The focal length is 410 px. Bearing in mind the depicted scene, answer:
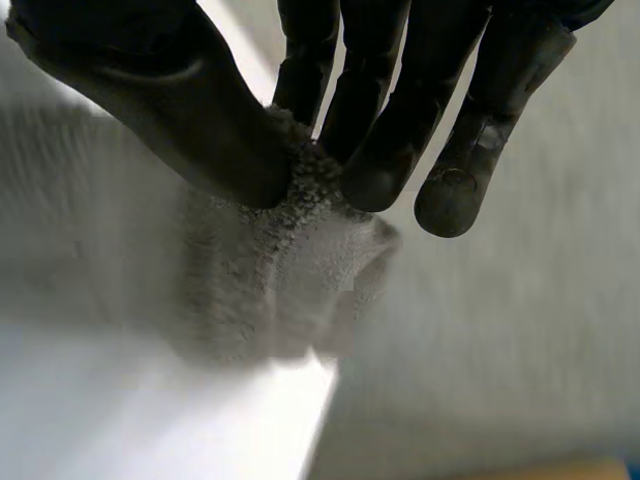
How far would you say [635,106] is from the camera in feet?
1.631

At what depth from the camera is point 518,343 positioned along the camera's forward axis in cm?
69.3

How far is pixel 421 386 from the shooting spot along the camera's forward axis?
2.604ft

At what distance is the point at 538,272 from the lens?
0.626 metres

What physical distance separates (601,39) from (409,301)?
1.483ft

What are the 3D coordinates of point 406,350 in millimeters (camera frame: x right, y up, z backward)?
(162, -206, -763)

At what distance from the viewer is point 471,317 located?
27.29 inches

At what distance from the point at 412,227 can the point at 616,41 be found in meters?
0.341

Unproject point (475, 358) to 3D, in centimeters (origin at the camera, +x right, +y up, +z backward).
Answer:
(27.8, -21.2, -73.0)

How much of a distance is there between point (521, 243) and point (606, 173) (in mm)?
143

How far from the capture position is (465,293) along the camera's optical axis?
0.676 m

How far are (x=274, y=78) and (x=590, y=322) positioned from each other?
0.614 metres

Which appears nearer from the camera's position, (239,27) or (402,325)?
(239,27)

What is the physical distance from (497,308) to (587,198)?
21.9cm

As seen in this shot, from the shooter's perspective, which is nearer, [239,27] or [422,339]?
[239,27]

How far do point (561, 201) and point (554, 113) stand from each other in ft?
0.407

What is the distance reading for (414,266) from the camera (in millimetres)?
679

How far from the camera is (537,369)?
0.707m

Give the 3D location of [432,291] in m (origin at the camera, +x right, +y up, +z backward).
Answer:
(0.190, -0.086, -0.691)

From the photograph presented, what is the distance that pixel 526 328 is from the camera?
675 millimetres
